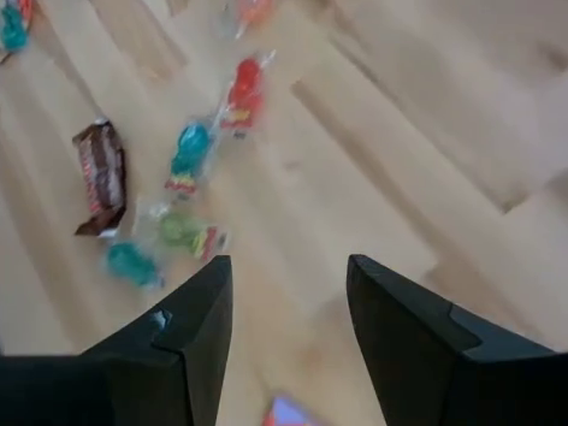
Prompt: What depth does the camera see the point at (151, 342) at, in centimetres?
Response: Somewhere near 6.0 centimetres.

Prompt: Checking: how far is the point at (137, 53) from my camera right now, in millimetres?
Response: 331 millimetres.

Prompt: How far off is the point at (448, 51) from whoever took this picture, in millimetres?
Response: Close to 256 millimetres.

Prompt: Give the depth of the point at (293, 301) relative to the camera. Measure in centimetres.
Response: 25.3 centimetres from the camera.

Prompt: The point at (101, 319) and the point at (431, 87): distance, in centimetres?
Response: About 28.5 centimetres, straight-line.

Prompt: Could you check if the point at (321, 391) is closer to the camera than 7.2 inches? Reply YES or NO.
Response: NO

